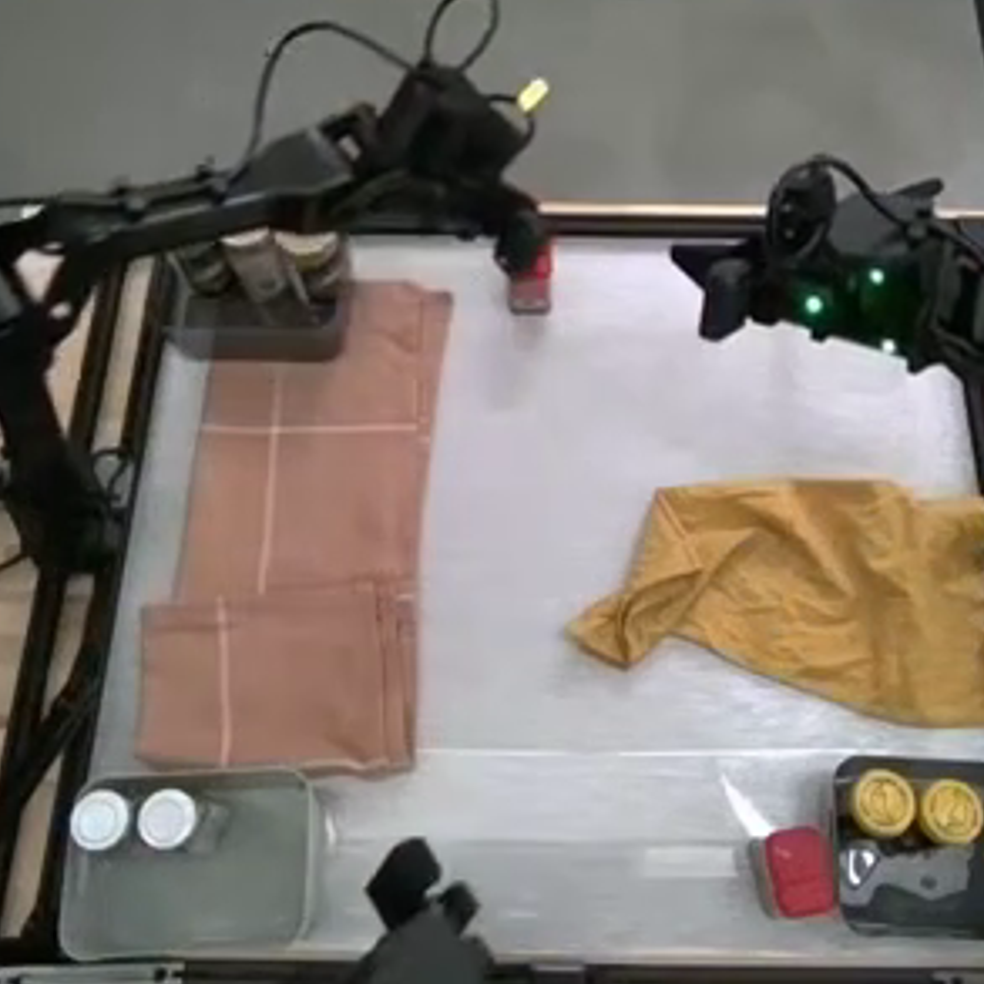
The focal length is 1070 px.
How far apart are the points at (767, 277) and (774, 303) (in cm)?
2.1
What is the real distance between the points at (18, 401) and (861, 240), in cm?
60.7
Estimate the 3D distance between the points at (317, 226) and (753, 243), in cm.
33.7
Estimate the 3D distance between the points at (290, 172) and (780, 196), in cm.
35.8
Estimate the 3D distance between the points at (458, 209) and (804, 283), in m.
0.30
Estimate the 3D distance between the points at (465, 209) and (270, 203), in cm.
18.8
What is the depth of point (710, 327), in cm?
76.5
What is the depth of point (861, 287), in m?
0.72
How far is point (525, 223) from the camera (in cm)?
88.9
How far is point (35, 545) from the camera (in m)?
0.95
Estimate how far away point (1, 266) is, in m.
0.73
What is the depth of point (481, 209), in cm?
92.1
